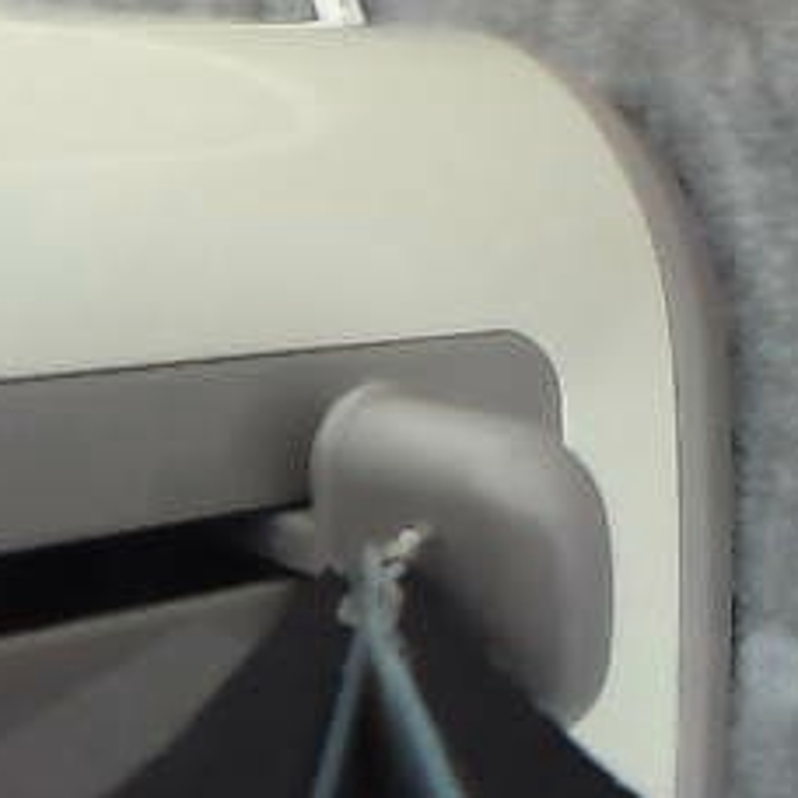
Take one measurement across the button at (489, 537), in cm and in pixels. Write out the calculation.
Physical span ≈ 3.0 cm
Endpoints: (316, 436), (610, 608)
Span in the image = √((610 − 316)² + (608 − 436)²) = 341 px
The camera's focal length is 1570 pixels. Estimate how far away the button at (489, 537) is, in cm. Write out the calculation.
Distance from the camera = focal length × physical span ÷ span in the image = 1570 × 3.0 ÷ 341 = 13.8 cm
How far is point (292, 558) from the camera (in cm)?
14.6
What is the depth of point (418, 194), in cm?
16.0
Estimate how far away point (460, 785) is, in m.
0.09
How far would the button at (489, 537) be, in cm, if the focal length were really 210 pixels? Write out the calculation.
Distance from the camera = focal length × physical span ÷ span in the image = 210 × 3.0 ÷ 341 = 1.8 cm
